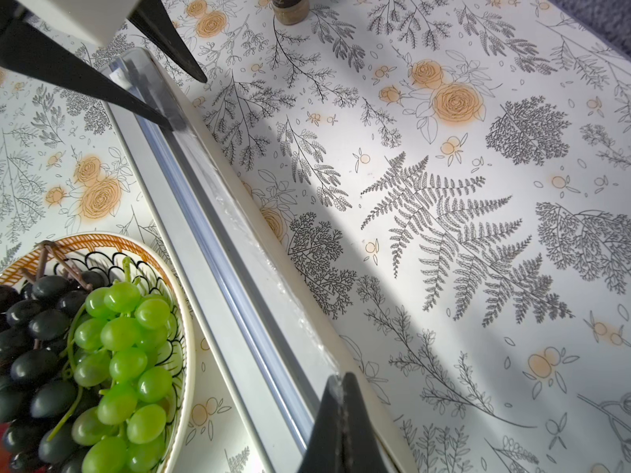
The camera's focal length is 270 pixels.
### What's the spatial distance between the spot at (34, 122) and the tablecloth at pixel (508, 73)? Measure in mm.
Measured point to point, the spot at (34, 122) and the tablecloth at pixel (508, 73) are 515 mm apart.

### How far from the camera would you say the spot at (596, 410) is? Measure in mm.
From where the picture was taken, the spot at (596, 410) is about 138 mm away.

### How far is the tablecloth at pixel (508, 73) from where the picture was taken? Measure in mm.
The tablecloth at pixel (508, 73) has a depth from the camera of 218 mm.

